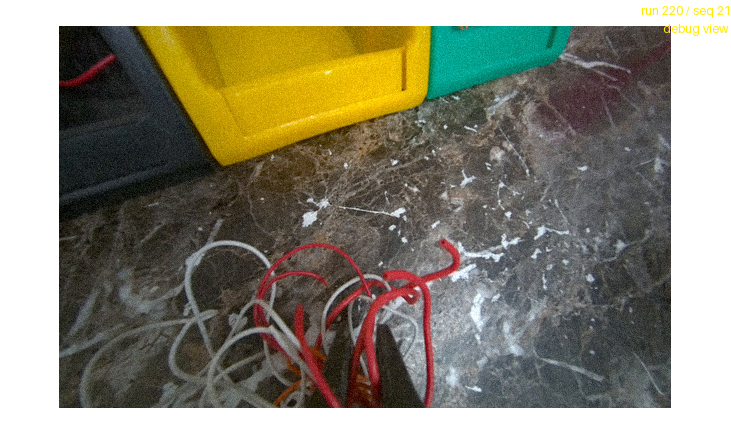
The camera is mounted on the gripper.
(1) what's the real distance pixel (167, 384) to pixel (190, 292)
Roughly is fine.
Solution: Roughly 39 mm.
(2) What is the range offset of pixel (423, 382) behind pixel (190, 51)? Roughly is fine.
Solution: Roughly 33 mm.
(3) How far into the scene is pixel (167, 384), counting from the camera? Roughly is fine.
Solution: Roughly 100 mm.
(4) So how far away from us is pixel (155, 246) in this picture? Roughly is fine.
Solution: Roughly 114 mm.
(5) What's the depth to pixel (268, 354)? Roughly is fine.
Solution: Roughly 109 mm.
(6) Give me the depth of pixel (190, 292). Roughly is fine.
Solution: Roughly 111 mm.
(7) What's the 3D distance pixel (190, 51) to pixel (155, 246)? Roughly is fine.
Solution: Roughly 92 mm.
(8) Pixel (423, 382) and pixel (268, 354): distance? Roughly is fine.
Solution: Roughly 83 mm.
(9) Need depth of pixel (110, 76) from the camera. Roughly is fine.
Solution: Roughly 131 mm.
